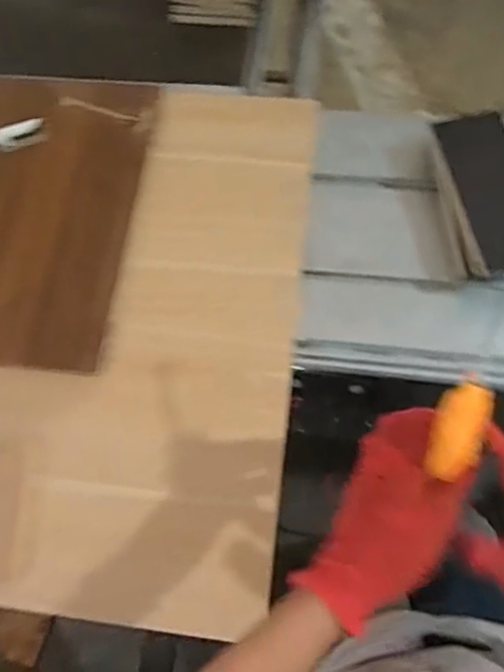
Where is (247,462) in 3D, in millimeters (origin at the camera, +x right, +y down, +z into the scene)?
(-6, 139, 671)

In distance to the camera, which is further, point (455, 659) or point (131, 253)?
point (131, 253)

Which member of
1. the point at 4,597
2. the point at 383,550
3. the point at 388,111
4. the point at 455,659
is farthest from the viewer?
the point at 388,111

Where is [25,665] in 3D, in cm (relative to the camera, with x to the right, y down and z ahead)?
(-24.2, 34.9, 66.5)

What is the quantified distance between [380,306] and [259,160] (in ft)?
0.826

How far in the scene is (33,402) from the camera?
70.9 centimetres

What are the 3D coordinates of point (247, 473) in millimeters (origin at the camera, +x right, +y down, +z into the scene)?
(-6, 150, 667)

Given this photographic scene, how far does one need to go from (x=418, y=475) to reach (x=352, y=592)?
9.5 cm

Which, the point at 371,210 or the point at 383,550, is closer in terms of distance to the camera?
the point at 383,550

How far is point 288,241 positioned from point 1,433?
1.375 ft

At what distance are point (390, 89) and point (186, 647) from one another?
1881 millimetres

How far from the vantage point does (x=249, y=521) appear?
649 millimetres

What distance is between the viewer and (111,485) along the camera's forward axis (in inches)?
26.78

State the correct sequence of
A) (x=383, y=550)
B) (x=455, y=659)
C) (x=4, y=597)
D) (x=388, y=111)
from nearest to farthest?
(x=383, y=550), (x=455, y=659), (x=4, y=597), (x=388, y=111)

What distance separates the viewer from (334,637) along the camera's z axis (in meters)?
0.423

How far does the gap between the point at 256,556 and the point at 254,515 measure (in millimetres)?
40

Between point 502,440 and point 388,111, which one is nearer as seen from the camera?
point 502,440

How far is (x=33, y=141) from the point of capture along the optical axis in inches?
31.97

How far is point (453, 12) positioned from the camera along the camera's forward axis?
6.212 ft

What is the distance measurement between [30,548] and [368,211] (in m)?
0.564

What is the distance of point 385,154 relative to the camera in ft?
2.612

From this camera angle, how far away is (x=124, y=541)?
65.9 centimetres

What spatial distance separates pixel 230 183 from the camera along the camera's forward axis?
77.2 cm
